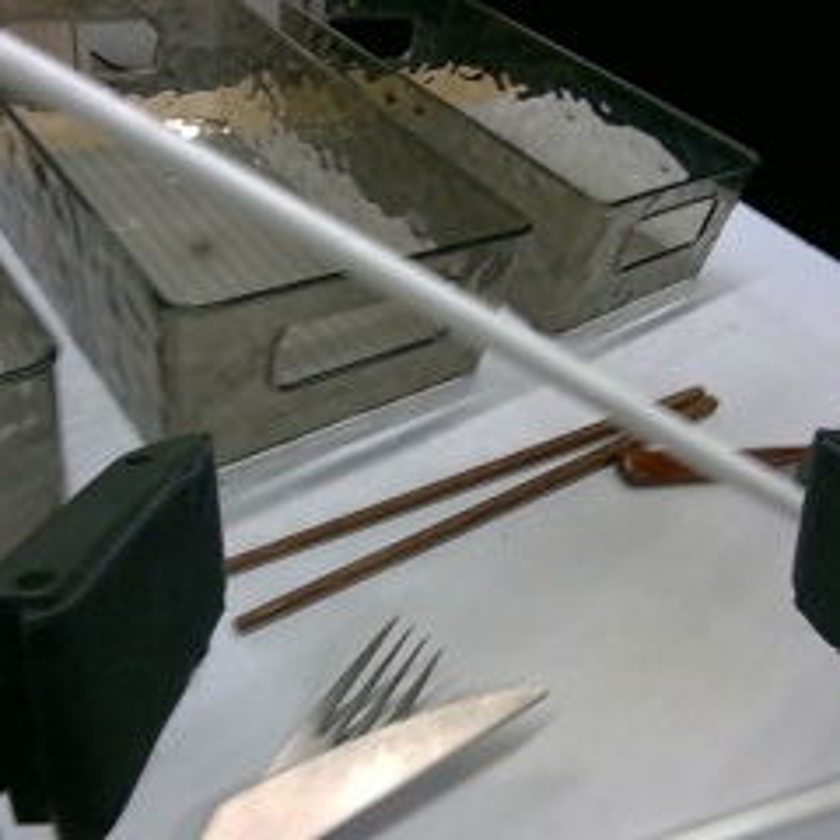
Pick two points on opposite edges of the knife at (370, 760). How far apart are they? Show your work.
Physical size ≈ 1.7 cm
Edge pixels: (359, 736), (387, 796)
Size in the image = √((387 - 359)² + (796 - 736)²) = 66 px
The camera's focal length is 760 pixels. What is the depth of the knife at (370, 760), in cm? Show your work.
Distance = focal length × physical size / size in the image = 760 × 1.7 / 66 = 19.6 cm
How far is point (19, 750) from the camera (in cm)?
6.6
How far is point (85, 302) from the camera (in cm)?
27.4
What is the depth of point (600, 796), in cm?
22.2
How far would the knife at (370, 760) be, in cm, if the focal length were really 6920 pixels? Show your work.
Distance = focal length × physical size / size in the image = 6920 × 1.7 / 66 = 178.2 cm
